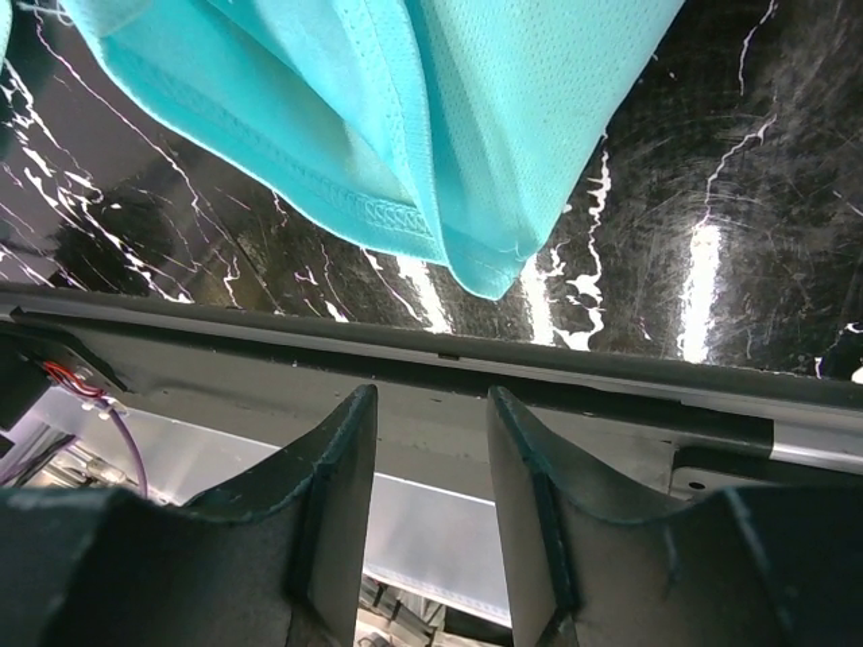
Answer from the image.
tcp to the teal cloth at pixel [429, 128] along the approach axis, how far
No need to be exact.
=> 4cm.
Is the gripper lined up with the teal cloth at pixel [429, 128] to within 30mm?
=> No.
